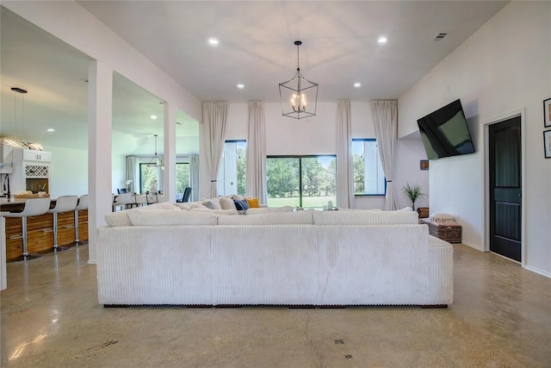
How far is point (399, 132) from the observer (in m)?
7.41

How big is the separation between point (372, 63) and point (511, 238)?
367 centimetres

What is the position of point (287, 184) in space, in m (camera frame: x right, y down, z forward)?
(0.35, 0.02, 7.75)

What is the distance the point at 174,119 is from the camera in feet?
20.2

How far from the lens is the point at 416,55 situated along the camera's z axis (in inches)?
196

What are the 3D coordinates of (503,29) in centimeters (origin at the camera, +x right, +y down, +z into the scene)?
(307, -208, 371)

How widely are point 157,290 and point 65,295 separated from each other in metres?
1.11

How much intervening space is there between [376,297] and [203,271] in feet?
4.93

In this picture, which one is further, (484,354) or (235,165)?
(235,165)

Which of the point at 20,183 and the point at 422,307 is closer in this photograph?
the point at 422,307

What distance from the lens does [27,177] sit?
8.19 m

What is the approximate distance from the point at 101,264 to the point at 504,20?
5.56 meters

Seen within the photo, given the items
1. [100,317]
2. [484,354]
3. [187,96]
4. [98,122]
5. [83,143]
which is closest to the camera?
[484,354]

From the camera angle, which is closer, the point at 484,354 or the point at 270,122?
the point at 484,354

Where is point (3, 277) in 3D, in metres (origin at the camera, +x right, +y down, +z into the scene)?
(-2.82, 0.97, 2.86)

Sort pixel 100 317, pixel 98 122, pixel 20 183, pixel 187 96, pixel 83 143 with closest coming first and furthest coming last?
pixel 100 317
pixel 98 122
pixel 187 96
pixel 20 183
pixel 83 143

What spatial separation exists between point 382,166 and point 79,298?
7012 millimetres

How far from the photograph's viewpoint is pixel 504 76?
3.74m

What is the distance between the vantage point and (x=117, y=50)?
4238 millimetres

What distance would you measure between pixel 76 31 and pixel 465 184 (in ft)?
20.3

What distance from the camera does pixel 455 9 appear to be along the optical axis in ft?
12.0

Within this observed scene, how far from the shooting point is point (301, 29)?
4059mm

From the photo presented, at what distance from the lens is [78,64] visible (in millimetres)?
4492
